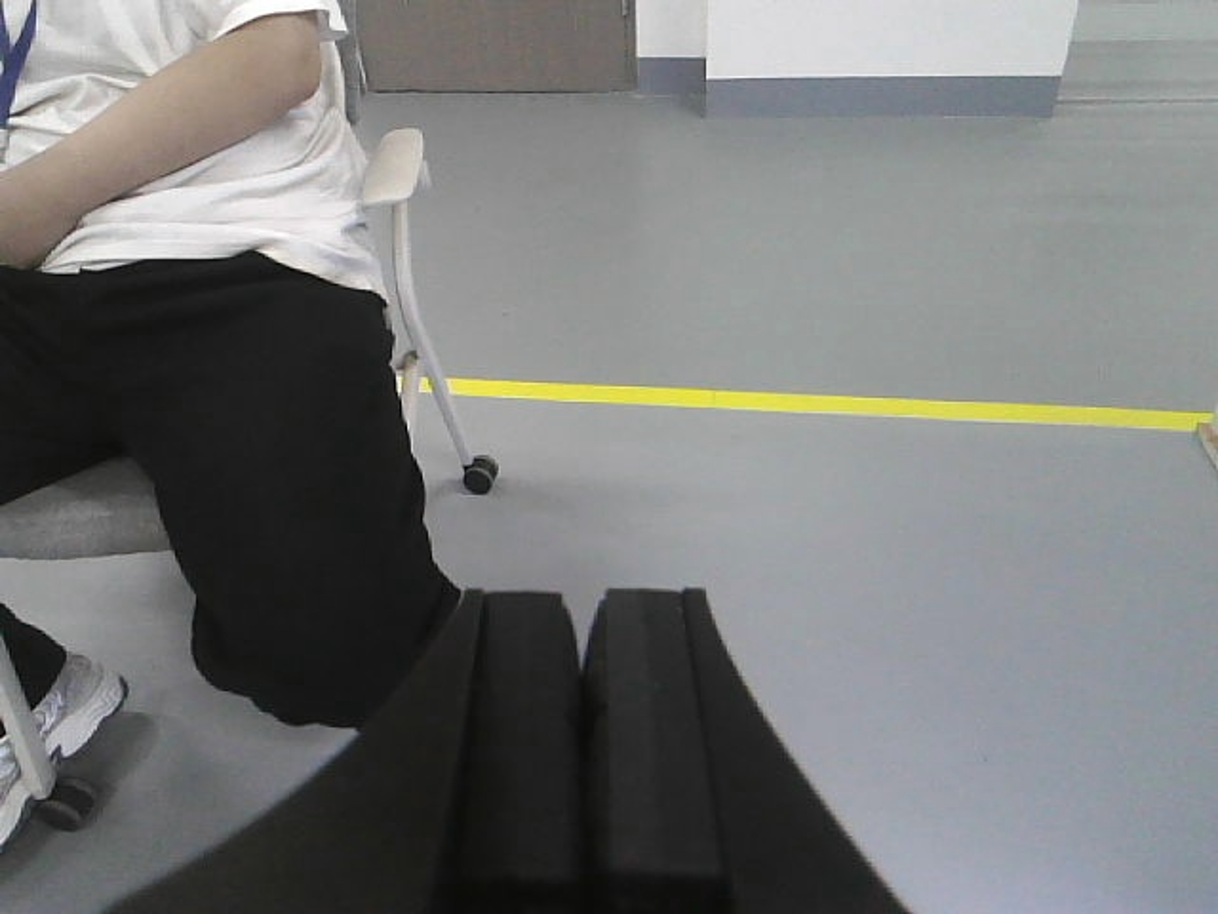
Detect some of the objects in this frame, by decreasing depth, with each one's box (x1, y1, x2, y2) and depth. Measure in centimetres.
- white sneaker: [0, 655, 128, 851]; 112.7 cm
- gray office chair: [0, 0, 499, 828]; 89.7 cm

